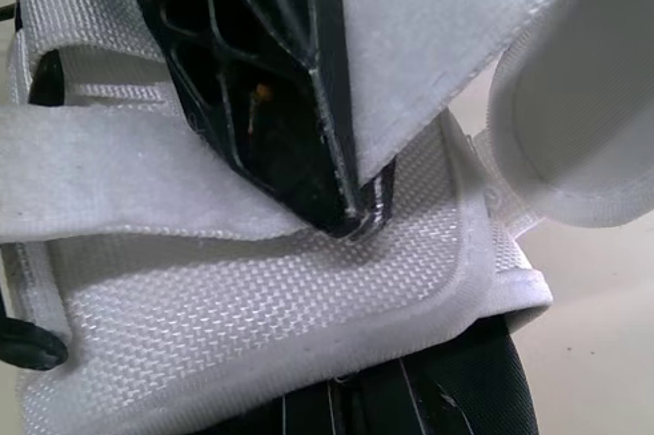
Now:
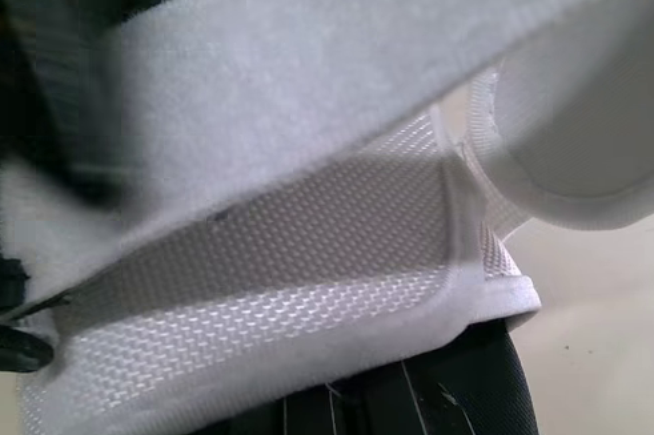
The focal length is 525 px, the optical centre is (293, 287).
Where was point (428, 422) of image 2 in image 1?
on the gripper
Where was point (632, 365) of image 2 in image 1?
[634, 365]
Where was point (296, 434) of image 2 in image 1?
on the gripper
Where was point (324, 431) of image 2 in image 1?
on the gripper
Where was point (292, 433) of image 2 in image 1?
on the gripper
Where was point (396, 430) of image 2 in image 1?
on the gripper
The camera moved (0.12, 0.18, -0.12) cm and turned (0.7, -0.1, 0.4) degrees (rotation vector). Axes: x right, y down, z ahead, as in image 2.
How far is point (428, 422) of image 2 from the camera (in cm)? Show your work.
Match in image 1: it moves with the camera, so can't triangulate
Estimated depth ≈ 6.7 cm
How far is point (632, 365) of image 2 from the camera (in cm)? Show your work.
Match in image 1: (634, 365)
Lens distortion: small
Corrected for the turn = (634, 365) rotated by (-0.7, 0.1, -0.4) degrees = (637, 369)
Disparity in x = 637 − 632 = 5 px, too small to triangulate
Estimated depth ≈ 22.8 cm
